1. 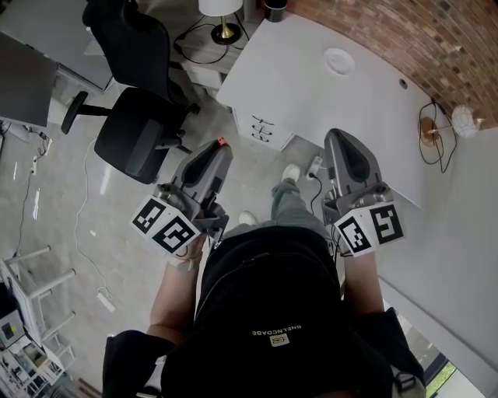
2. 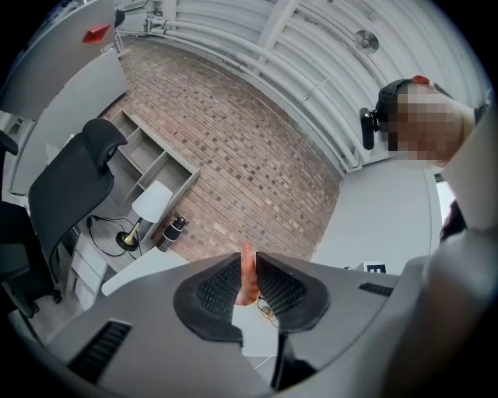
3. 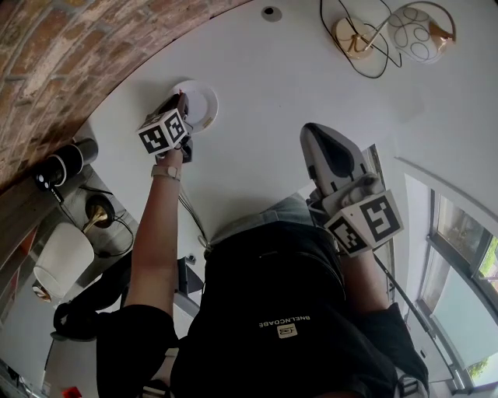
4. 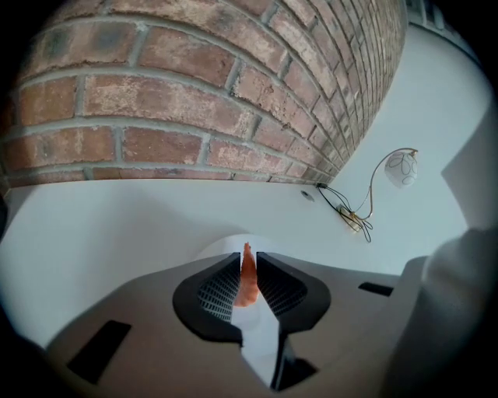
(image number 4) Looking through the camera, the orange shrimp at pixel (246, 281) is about 99 mm away.
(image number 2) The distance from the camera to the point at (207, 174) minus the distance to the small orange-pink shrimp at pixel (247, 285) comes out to 758 mm.
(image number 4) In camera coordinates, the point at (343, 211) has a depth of 421 mm.
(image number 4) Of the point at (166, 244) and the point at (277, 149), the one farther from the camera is the point at (277, 149).
